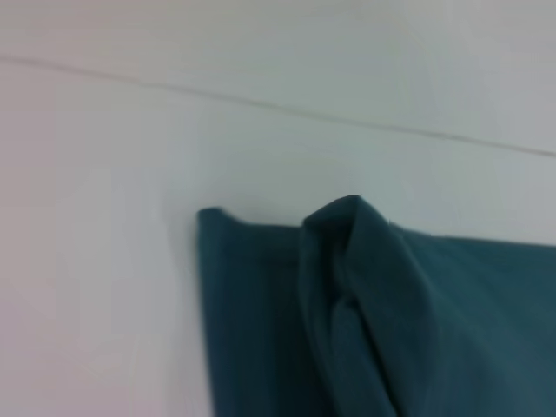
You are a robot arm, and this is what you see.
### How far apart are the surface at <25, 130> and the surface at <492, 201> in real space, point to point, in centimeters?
31.2 cm

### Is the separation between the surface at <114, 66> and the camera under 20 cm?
no

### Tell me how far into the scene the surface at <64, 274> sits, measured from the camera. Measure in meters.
0.226 m

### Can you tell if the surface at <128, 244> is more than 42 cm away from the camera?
no

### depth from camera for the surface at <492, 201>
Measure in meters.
0.391 m

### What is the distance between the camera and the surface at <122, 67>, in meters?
0.317 m

